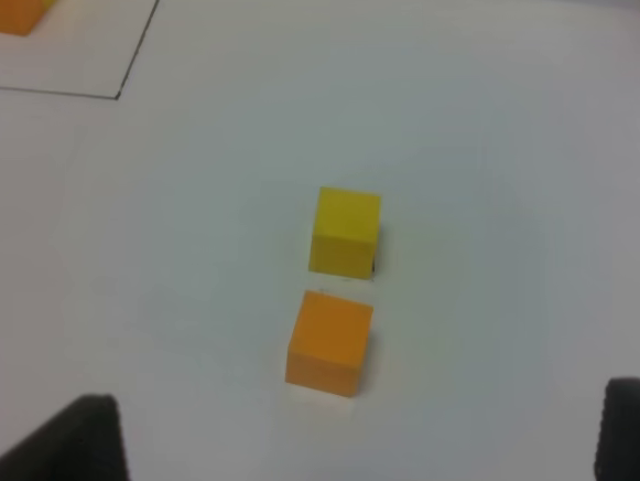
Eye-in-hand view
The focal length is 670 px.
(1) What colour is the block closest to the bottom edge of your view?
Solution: Orange.
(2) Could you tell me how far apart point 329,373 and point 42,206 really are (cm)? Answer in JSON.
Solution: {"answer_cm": 22.7}
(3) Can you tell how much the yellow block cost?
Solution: No, I can't tell its price.
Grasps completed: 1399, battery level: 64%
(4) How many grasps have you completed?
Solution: I have completed 1399 grasps.
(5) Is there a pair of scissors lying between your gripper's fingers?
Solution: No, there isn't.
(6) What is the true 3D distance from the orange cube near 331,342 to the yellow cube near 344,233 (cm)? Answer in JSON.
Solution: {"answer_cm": 7.5}
